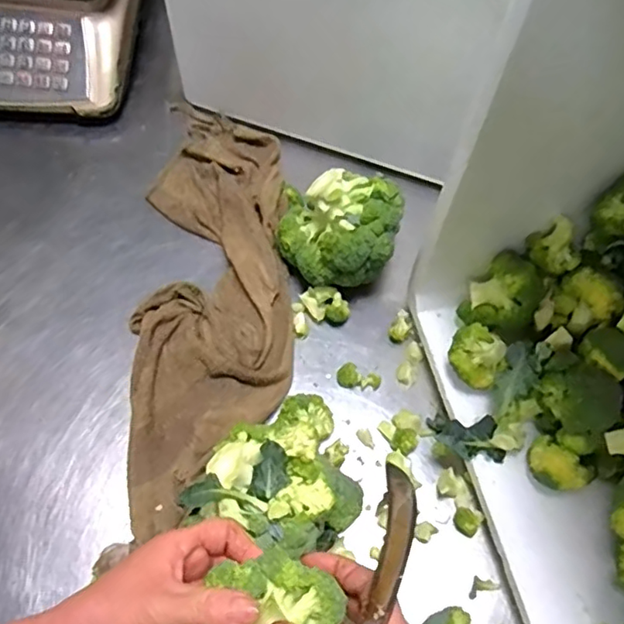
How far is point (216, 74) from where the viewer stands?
0.738 metres

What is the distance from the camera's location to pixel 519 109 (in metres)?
0.408

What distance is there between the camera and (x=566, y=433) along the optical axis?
45.8cm

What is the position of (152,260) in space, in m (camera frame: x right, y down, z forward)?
(-0.173, -0.053, 0.644)

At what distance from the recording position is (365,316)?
62.2 cm

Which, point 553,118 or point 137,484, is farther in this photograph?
point 137,484

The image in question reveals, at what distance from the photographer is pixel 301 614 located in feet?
0.977

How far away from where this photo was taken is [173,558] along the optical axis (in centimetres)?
31.7

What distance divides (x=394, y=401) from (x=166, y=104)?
1.556 feet

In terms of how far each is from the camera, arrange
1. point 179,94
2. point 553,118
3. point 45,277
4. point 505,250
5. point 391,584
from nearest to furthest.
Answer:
1. point 391,584
2. point 553,118
3. point 505,250
4. point 45,277
5. point 179,94

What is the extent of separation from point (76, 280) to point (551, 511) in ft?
1.683

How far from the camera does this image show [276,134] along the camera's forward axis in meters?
0.729

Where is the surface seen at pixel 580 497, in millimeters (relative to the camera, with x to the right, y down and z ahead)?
(229, 160, 485)

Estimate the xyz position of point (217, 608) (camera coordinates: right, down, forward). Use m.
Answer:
(-0.048, 0.152, 0.285)

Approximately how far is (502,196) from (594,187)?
0.281 ft

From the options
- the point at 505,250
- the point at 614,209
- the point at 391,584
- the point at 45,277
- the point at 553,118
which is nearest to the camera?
the point at 391,584

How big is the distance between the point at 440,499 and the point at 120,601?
1.027 ft

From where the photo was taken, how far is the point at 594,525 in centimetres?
47.5

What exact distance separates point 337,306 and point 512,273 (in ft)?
0.564

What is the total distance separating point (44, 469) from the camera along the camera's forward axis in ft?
1.707

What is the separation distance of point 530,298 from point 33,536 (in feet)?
1.586

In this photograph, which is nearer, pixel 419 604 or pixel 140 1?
pixel 419 604

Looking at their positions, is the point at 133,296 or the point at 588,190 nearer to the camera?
the point at 588,190
